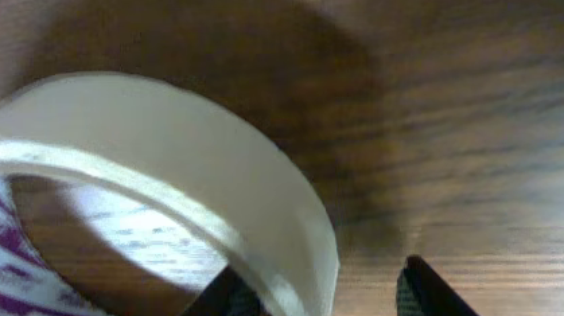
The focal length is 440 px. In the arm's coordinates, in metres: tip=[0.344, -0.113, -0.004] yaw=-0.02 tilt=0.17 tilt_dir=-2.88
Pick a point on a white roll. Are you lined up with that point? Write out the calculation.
White roll: at (109, 131)
Where the gripper would land: (331, 278)
Error right in the picture ≈ -0.035 m
Error up in the picture ≈ 0.040 m
Picture right, in the arm's axes = (cos(yaw), sin(yaw)) = (cos(-0.02), sin(-0.02)) = (1.000, -0.020)
Picture up, in the arm's axes = (-sin(yaw), cos(yaw)) = (0.020, 1.000)
Move = error right * picture right + error up * picture up = -0.035 * (1.000, -0.020) + 0.040 * (0.020, 1.000) = (-0.034, 0.041) m
Target = tip + move = (0.344, -0.113) + (-0.034, 0.041) = (0.310, -0.072) m
Length of the move = sqrt((-0.034)^2 + 0.041^2) = 0.053 m
Lined up (within 0.02 m)? 0.053 >= 0.02, so no
